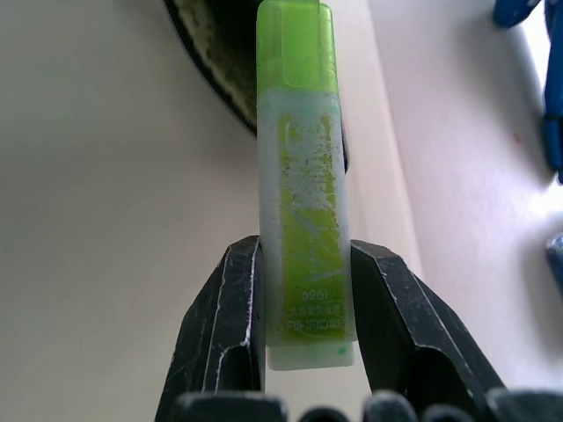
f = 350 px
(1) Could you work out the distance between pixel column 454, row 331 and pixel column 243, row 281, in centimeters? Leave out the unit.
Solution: 4.0
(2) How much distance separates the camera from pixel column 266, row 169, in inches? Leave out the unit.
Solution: 3.6
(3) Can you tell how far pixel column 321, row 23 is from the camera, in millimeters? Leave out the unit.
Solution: 100
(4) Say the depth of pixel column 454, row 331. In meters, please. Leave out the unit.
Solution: 0.061
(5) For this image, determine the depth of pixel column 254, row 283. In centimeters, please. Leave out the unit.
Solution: 7.2
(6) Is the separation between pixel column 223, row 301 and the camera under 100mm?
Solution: Yep
